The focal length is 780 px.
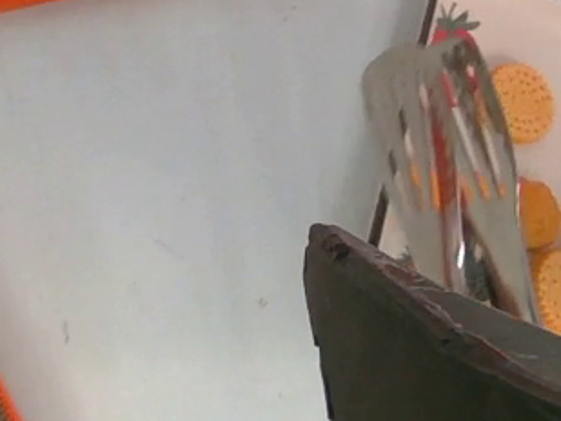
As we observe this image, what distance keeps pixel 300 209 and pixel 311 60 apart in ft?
0.28

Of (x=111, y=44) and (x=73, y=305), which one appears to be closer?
(x=73, y=305)

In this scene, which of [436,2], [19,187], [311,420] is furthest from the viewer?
[436,2]

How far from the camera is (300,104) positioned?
0.44 meters

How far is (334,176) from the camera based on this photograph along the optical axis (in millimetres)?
447

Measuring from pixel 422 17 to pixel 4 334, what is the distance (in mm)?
307

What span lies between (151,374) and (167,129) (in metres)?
0.12

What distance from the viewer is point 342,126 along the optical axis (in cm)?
45.4

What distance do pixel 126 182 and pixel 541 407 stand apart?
1.074ft

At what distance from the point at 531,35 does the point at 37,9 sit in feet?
1.01

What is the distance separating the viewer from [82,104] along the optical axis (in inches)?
15.12

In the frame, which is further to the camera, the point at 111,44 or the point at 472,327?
the point at 111,44

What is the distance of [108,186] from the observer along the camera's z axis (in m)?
0.39

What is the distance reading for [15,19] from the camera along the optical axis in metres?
0.37

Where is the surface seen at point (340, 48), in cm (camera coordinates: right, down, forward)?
(3.2, -9.3, 46.1)

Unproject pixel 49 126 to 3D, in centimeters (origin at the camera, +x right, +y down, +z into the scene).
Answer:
(-11.4, -4.2, 37.4)

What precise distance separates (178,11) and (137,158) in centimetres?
8.7

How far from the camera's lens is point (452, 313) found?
10.7 centimetres

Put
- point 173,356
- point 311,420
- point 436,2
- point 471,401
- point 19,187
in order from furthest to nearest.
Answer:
point 436,2 → point 311,420 → point 173,356 → point 19,187 → point 471,401

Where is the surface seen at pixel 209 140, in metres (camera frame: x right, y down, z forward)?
(-0.038, -0.037, 0.415)

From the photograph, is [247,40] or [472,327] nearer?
[472,327]

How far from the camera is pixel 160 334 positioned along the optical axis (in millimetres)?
388

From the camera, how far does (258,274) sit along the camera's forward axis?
417mm
